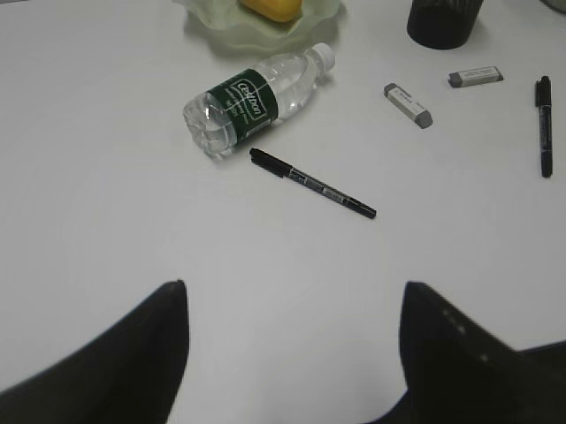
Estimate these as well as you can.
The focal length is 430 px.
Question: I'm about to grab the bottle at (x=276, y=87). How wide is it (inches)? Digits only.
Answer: 2.2

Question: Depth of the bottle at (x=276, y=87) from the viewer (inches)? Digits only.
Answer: 17.2

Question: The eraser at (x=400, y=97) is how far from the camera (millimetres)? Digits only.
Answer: 475

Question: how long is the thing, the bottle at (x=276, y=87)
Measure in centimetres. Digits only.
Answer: 17.7

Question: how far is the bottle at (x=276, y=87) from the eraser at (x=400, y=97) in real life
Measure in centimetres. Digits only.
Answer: 14.0

